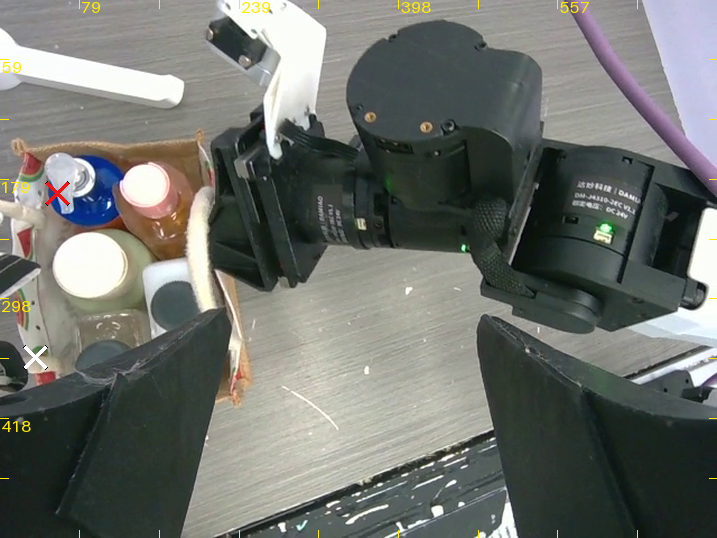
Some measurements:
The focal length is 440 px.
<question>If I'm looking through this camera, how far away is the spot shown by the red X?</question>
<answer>0.30 m.</answer>
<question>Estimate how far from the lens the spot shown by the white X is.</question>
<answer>0.30 m.</answer>
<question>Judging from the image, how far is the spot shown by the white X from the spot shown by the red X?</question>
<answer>0.11 m.</answer>
